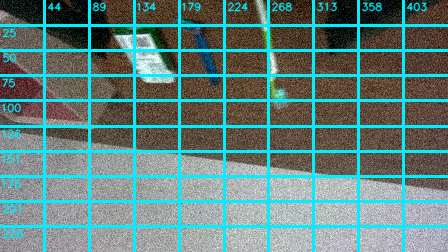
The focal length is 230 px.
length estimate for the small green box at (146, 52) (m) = 0.087
